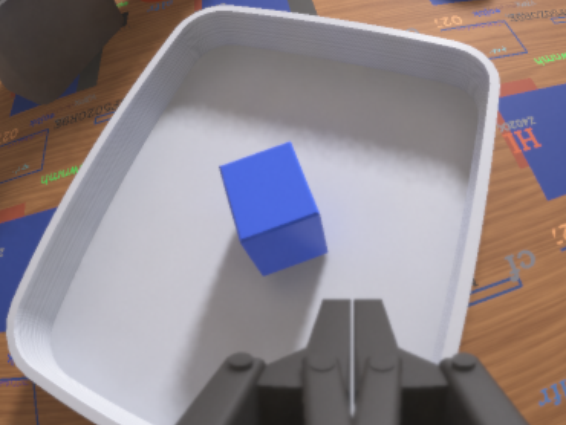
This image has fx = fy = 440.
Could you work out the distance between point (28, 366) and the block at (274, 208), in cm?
roughly 12.2 cm

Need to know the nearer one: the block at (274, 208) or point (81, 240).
the block at (274, 208)

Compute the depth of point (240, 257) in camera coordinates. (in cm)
roughly 18.9 cm

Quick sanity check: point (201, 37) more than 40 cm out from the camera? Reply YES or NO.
NO

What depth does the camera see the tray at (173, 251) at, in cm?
roughly 19.6 cm

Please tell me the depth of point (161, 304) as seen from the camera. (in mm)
roughly 185 mm

